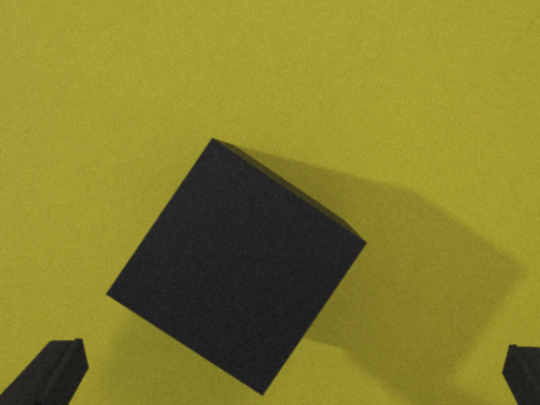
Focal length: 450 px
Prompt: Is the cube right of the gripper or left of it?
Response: For the cube, it's left.

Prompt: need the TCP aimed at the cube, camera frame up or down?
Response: Up from the camera's view.

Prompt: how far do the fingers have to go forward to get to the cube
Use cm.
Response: That'd be 1.6 centimeters.

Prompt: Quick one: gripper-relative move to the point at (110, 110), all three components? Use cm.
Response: 6.4 centimeters left, 3.7 centimeters up and 7.3 centimeters forward to reach the point at (110, 110).

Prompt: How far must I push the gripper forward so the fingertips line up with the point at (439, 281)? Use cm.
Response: 5.5 centimeters ahead.

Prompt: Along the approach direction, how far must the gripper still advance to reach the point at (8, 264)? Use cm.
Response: Approximately 5.2 centimeters.

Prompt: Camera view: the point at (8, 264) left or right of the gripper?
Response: Looks like left.

